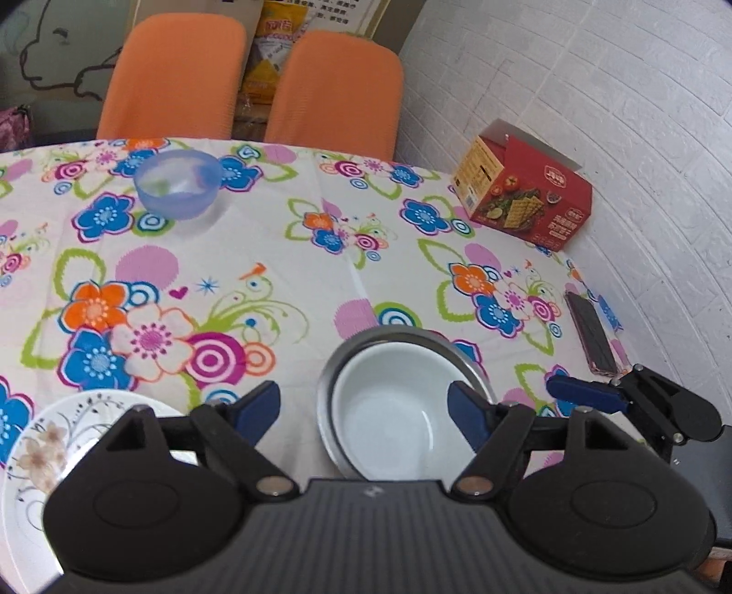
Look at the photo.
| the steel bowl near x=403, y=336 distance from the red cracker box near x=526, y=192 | 376 mm |
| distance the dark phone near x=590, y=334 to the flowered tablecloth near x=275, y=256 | 460 mm |
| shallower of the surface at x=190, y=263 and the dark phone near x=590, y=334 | the surface at x=190, y=263 |
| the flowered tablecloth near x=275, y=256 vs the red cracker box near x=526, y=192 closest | the flowered tablecloth |
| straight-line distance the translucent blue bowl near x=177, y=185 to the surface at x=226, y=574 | 407 mm |
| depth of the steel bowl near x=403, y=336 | 263 mm |
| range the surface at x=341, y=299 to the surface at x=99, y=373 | 228 mm |
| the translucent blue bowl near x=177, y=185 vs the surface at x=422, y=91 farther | the surface at x=422, y=91 |
